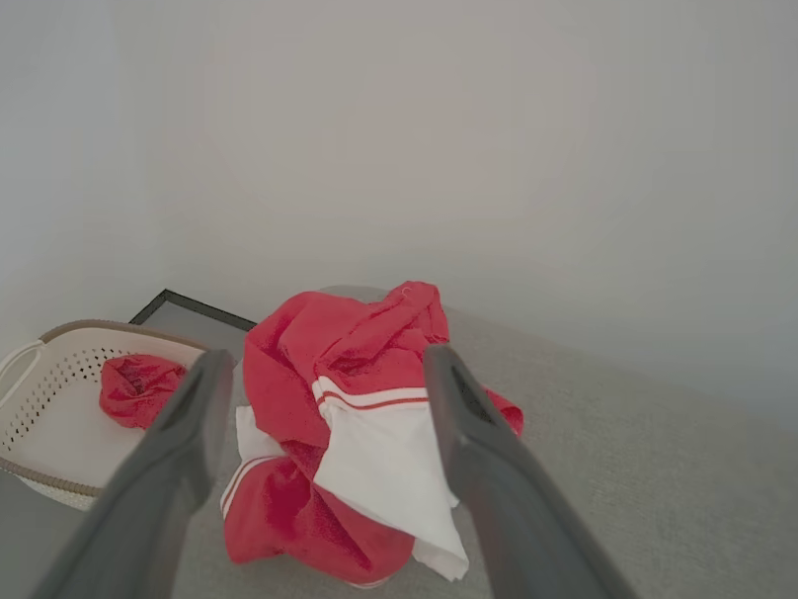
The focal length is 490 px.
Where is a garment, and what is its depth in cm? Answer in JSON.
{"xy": [338, 499], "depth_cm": 28.4}
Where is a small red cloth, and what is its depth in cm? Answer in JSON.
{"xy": [140, 376], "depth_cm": 71.2}
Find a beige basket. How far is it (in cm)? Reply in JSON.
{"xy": [47, 438], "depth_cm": 68.4}
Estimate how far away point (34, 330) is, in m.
0.703
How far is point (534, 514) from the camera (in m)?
0.066
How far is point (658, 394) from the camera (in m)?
0.439
